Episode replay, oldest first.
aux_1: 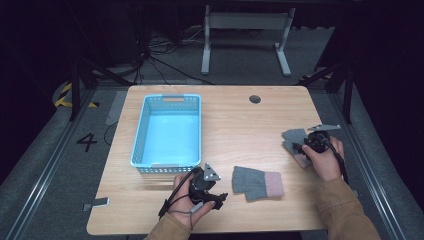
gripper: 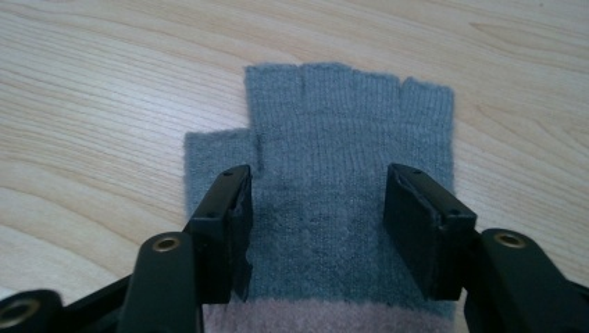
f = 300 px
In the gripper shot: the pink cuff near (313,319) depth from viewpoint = 0.087 m
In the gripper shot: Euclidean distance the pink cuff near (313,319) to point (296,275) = 0.013 m
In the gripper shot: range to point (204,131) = 0.137 m
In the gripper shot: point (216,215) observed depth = 0.069 m
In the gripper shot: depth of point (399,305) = 0.089 m
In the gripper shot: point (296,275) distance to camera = 0.092 m
